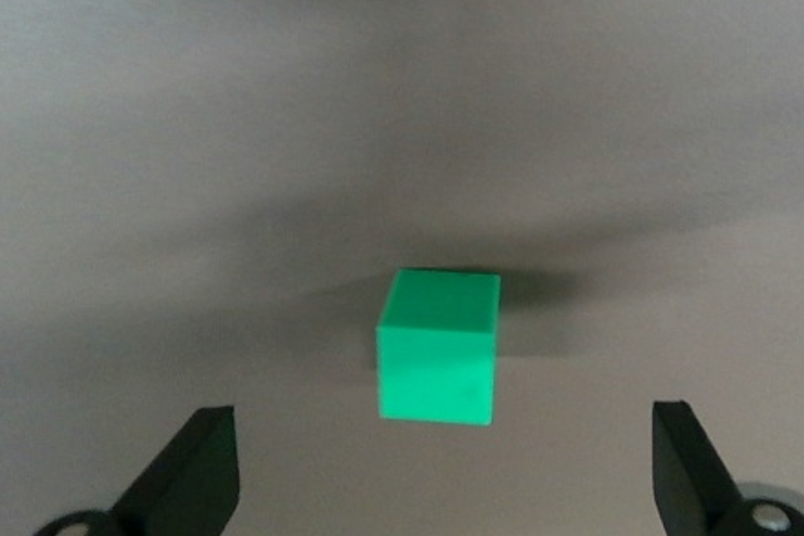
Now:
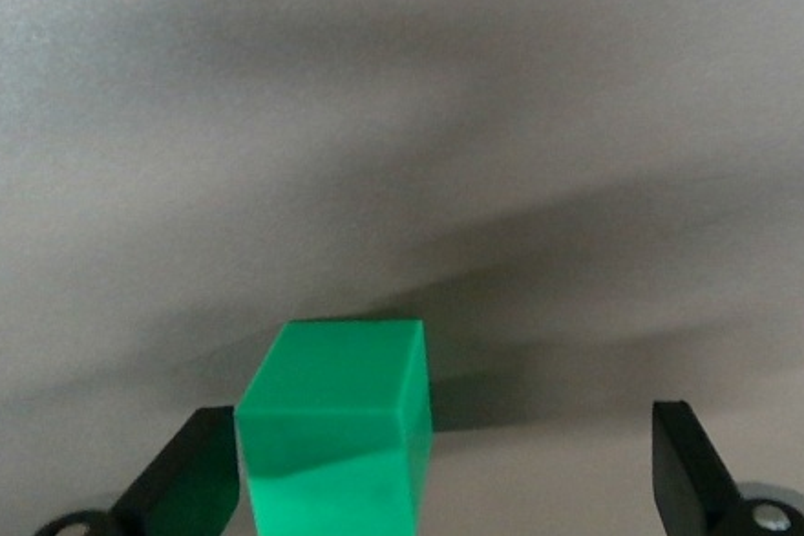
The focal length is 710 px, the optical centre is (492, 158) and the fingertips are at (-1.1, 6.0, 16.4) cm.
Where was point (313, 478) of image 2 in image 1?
[423, 376]
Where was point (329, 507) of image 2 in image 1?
[432, 397]
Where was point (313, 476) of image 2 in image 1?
[423, 375]
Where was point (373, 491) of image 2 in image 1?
[464, 388]
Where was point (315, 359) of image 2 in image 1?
[429, 296]
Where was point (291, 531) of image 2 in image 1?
[403, 411]
